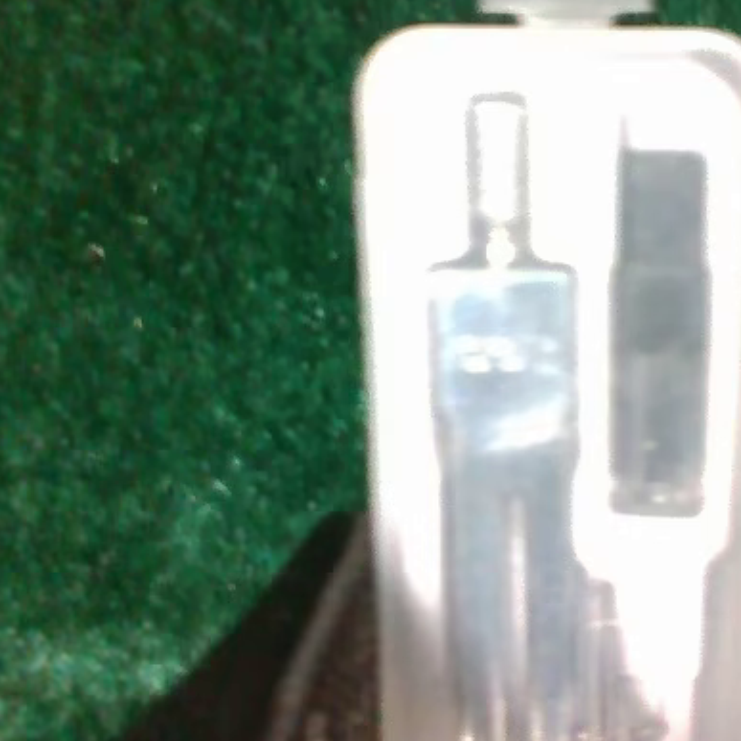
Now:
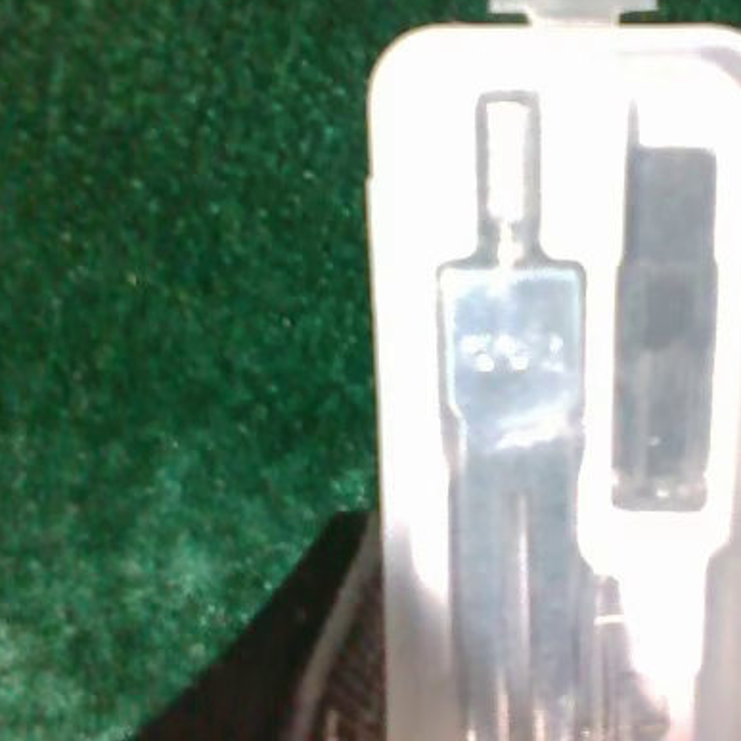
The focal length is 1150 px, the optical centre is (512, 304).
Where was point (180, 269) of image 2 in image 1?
[189, 310]
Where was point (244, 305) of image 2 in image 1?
[259, 348]
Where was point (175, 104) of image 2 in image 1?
[179, 135]
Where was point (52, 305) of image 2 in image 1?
[50, 350]
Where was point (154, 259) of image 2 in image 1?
[160, 301]
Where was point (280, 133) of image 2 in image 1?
[296, 167]
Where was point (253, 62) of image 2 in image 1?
[266, 89]
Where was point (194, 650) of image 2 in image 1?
hidden
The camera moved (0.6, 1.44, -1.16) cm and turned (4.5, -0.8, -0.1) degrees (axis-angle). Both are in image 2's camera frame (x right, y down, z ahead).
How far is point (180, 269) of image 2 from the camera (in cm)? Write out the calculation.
Match in image 1: (189, 310)
Lens distortion: small
With the camera's turn undone = (189, 310) rotated by (-4.5, 0.8, 0.1) degrees = (205, 400)
Parallax in y = 400 - 269 = 131 px
Pixels from centre = 400 - 304 = 96 px
Depth = (focal length × move down - pixels from centre × move ahead) / parallax = (1150 × 1.44 - 96 × (-1.16)) / 131 = (1656 - (-111.36)) / 131 = 1767.36 / 131 = 13.5 cm
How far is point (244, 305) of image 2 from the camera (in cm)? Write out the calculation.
Match in image 1: (259, 348)
Lens distortion: small
With the camera's turn undone = (259, 348) rotated by (-4.5, 0.8, 0.1) degrees = (274, 438)
Parallax in y = 438 - 305 = 133 px
Pixels from centre = 438 - 304 = 134 px
Depth = (focal length × move down - pixels from centre × move ahead) / parallax = (1150 × 1.44 - 134 × (-1.16)) / 133 = (1656 - (-155.44)) / 133 = 1811.44 / 133 = 13.6 cm
